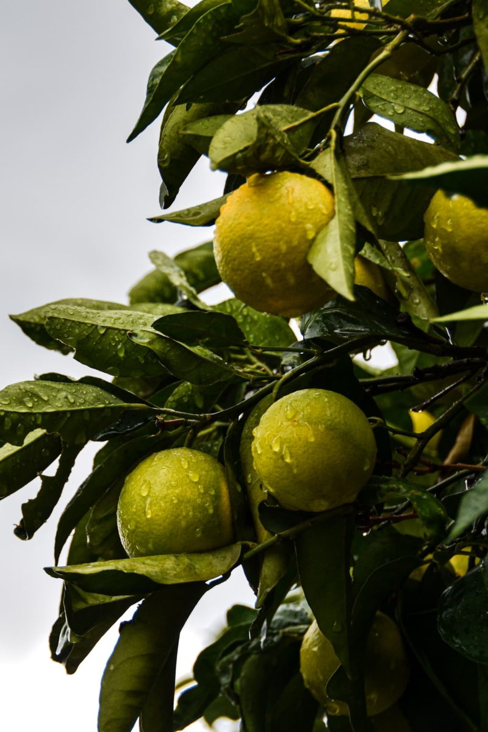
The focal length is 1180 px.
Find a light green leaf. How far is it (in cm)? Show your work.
Location: (337, 230)
Edges: (331, 149), (340, 293)
Span in the image = √((340 - 331)² + (293 - 149)²) = 144 px
True span ≈ 7.0 cm
Depth = focal length × true span / span in the image = 1180 × 7.0 / 144 = 57.4 cm
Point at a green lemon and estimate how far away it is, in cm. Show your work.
Location: (313, 450)
Edges: (290, 394), (337, 504)
Span in the image = √((337 - 290)² + (504 - 394)²) = 120 px
True span ≈ 6.6 cm
Depth = focal length × true span / span in the image = 1180 × 6.6 / 120 = 64.9 cm
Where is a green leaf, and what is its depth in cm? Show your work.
Location: (147, 571)
Edges: (51, 576), (235, 561)
Span in the image = √((235 - 51)² + (576 - 561)²) = 185 px
True span ≈ 9.9 cm
Depth = focal length × true span / span in the image = 1180 × 9.9 / 185 = 63.1 cm
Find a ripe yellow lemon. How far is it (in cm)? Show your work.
Location: (274, 241)
Edges: (272, 312), (275, 172)
Span in the image = √((275 - 272)² + (312 - 172)²) = 140 px
True span ≈ 7.3 cm
Depth = focal length × true span / span in the image = 1180 × 7.3 / 140 = 61.5 cm
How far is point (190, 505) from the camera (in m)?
0.68
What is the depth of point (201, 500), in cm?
68.1
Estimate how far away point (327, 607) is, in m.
0.69
